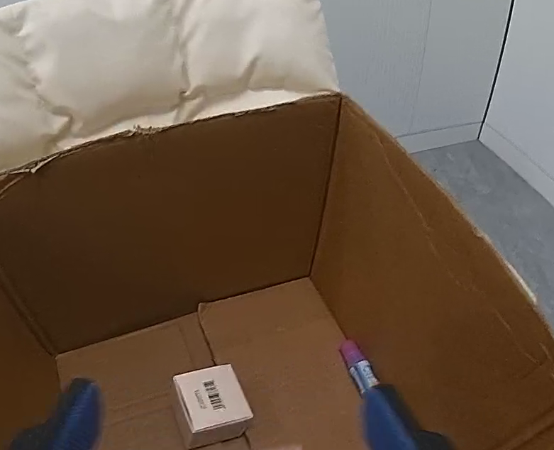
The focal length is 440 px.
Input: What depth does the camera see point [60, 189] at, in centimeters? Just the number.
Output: 26.7
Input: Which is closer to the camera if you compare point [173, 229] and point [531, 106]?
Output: point [173, 229]
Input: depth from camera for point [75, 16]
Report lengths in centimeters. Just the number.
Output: 38.9
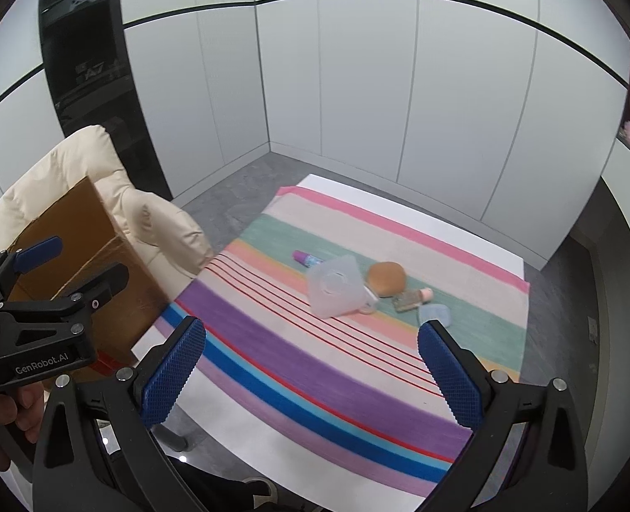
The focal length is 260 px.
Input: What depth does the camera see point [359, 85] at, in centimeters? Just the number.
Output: 96.6
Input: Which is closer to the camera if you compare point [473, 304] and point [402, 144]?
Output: point [473, 304]
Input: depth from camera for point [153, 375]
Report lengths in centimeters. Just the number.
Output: 6.5
